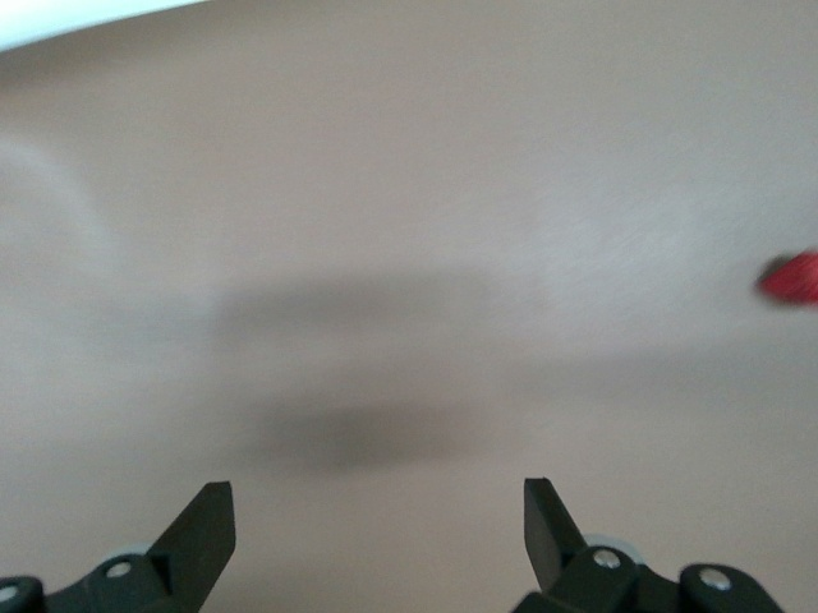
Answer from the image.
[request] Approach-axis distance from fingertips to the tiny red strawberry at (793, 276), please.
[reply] 103 mm
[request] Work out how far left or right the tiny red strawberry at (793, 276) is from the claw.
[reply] 214 mm to the right
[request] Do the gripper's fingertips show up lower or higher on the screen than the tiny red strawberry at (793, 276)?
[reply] lower
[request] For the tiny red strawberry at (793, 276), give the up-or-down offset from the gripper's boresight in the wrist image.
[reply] 65 mm up
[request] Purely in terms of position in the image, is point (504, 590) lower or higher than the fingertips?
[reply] lower
